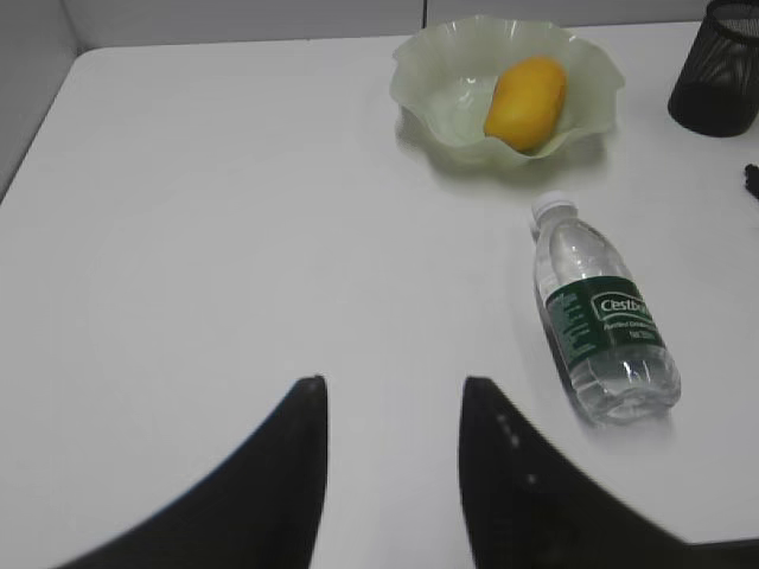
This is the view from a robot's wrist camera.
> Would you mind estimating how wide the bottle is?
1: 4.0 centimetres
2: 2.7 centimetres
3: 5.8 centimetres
3: 5.8 centimetres
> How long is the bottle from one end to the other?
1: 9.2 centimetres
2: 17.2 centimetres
2: 17.2 centimetres
